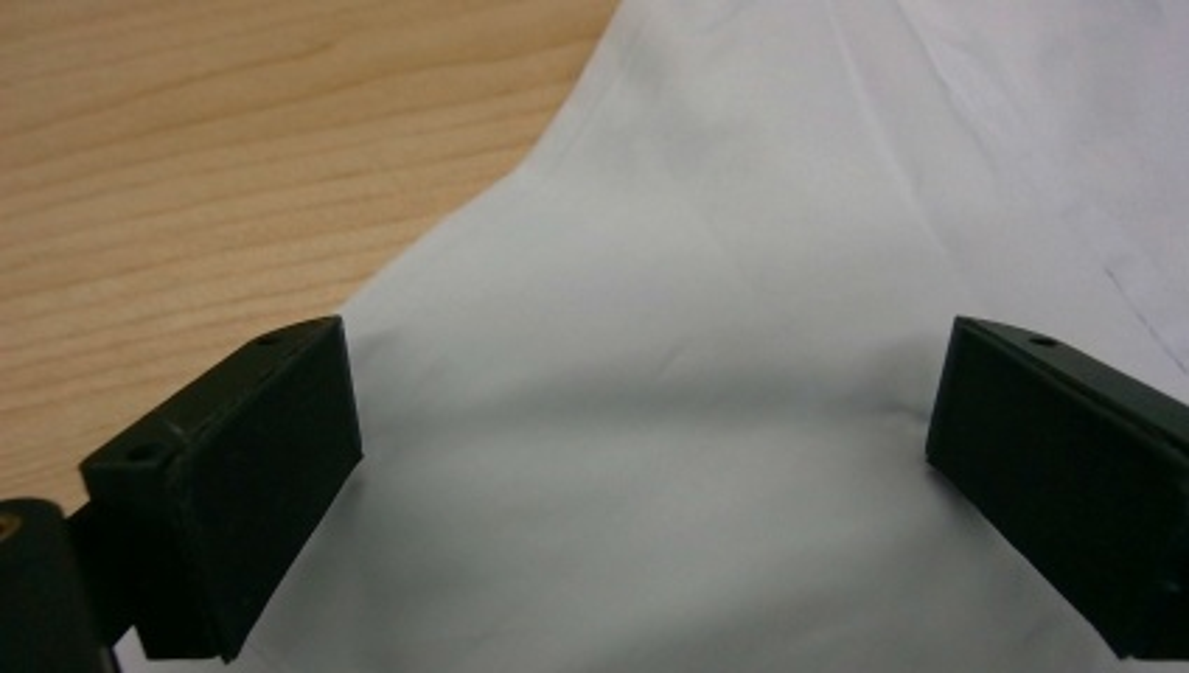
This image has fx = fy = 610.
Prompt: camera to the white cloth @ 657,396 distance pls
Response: 10.4 centimeters

